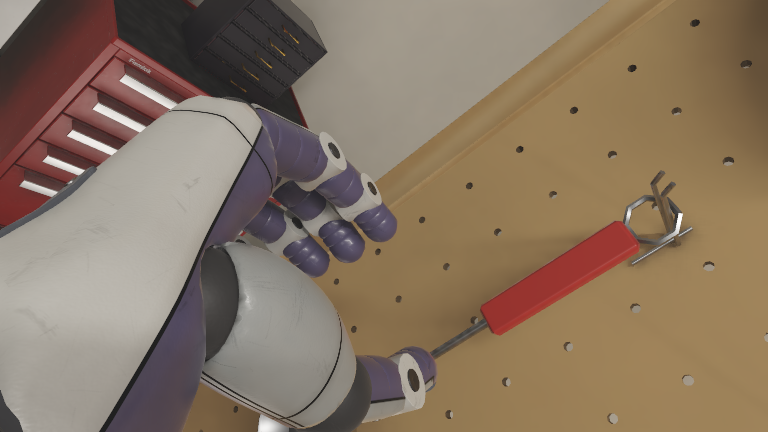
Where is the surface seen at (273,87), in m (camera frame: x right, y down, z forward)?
(-0.306, -0.356, 1.426)

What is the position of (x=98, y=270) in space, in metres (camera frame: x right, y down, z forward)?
(-0.042, 0.008, 0.076)

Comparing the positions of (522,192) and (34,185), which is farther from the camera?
(34,185)

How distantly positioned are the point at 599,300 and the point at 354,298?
20.4cm

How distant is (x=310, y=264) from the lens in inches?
8.31

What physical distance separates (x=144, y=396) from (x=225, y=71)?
1.376 meters

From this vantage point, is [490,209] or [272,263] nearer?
[272,263]

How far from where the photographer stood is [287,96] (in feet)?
5.656

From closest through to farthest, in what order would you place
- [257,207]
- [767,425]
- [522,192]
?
[257,207], [767,425], [522,192]

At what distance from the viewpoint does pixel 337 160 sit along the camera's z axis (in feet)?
0.589

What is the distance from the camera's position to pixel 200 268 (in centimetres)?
9.3

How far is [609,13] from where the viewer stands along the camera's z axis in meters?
0.479

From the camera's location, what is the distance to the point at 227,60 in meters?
1.312

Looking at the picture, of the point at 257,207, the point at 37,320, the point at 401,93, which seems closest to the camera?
the point at 37,320

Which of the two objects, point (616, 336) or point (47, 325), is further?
point (616, 336)

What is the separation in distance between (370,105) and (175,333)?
205.9 cm

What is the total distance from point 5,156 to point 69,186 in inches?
52.18

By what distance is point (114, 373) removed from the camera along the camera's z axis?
71mm

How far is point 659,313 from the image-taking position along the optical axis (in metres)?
0.325

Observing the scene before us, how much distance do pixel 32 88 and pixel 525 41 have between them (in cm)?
173.1

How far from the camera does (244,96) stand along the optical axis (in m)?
1.419

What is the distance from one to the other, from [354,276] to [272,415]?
35.3cm

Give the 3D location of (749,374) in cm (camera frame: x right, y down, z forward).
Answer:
(20.7, 9.0, 29.1)
